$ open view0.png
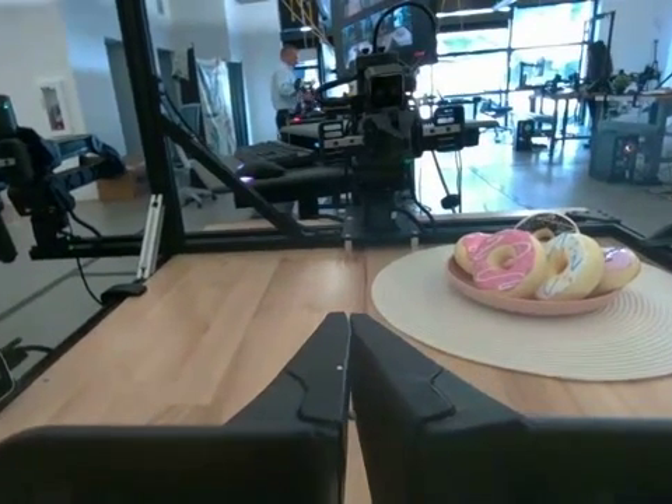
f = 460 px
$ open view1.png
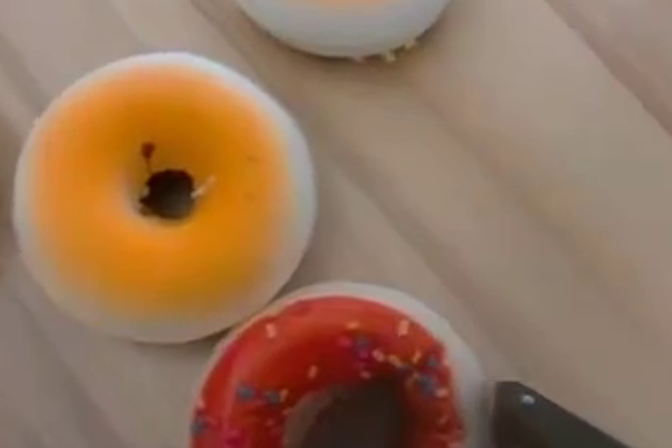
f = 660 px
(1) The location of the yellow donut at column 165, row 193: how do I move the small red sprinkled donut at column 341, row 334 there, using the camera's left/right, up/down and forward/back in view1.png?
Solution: Left by 3 centimetres, up by 2 centimetres, forward by 1 centimetre
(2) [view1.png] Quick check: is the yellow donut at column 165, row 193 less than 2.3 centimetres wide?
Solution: No
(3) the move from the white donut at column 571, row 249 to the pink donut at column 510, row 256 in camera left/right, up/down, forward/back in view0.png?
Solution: Left by 5 centimetres, down by 1 centimetre, forward by 3 centimetres
